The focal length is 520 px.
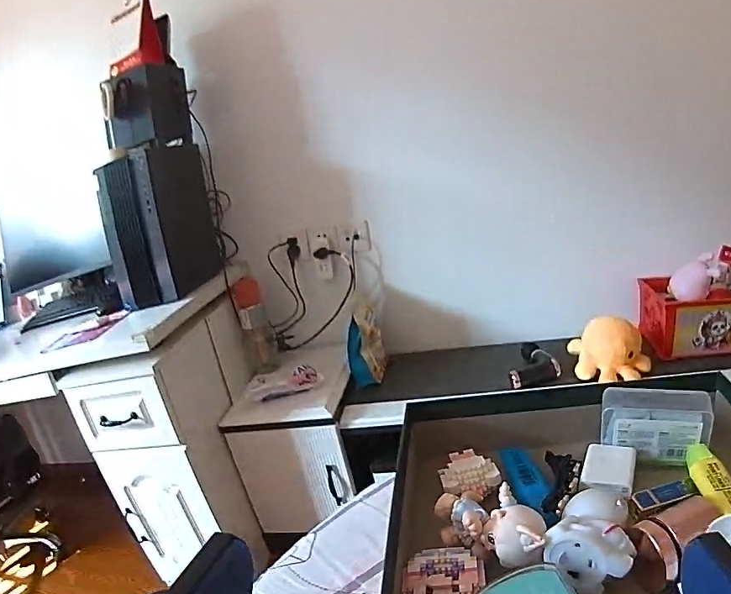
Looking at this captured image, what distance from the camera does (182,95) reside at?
127.2cm

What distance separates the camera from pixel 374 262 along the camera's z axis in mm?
1432

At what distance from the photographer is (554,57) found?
120.6cm

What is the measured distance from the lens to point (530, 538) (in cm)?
26.3

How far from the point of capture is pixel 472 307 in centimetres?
142.1

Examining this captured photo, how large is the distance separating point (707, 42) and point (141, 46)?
1.48m

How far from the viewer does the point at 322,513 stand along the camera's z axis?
48.99 inches

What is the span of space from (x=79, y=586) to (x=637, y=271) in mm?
1962

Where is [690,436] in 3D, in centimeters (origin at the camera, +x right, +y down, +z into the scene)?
(24.5, 10.0, 32.6)

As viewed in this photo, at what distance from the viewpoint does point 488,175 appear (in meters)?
1.32

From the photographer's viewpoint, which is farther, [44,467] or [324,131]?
[44,467]

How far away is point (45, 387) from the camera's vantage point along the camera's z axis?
1.06 m

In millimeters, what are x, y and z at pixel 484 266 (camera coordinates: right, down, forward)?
(320, -86, 1386)

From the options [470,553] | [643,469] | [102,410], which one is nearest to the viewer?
[470,553]

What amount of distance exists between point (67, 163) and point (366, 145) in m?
0.90

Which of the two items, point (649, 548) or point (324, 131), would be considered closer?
point (649, 548)

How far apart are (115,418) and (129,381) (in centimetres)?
11.9

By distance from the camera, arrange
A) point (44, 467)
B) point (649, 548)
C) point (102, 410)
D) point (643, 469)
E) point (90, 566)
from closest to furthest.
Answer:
1. point (649, 548)
2. point (643, 469)
3. point (102, 410)
4. point (90, 566)
5. point (44, 467)

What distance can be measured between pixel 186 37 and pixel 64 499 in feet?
5.79

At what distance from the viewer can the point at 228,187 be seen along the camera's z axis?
1.44 metres

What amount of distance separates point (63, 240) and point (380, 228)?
973 mm

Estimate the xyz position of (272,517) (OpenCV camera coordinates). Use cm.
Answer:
(-26.6, 57.5, 128.3)

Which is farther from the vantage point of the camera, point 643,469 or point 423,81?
point 423,81
